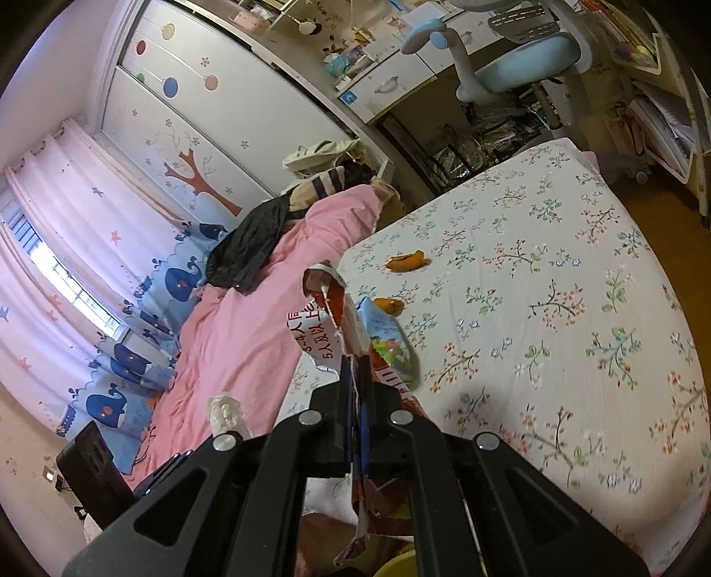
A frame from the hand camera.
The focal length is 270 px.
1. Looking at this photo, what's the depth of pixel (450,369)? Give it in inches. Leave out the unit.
9.4
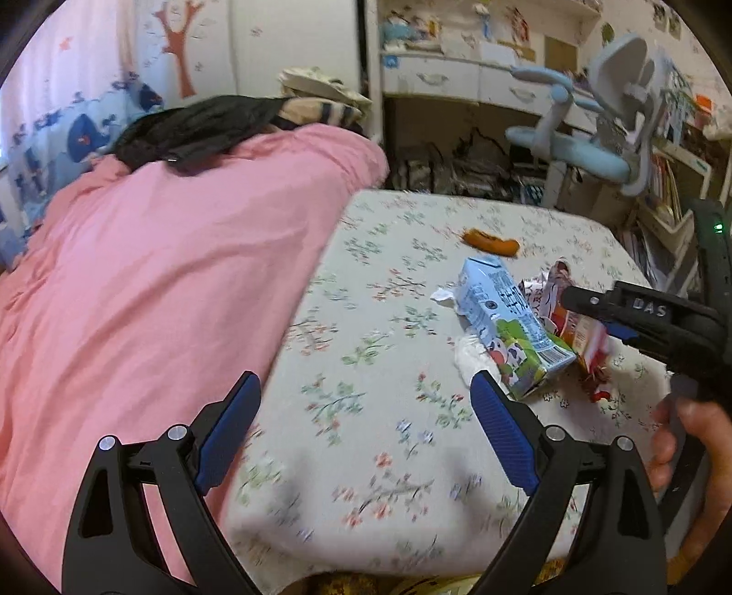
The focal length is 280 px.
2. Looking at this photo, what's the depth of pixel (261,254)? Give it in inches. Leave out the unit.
10.9
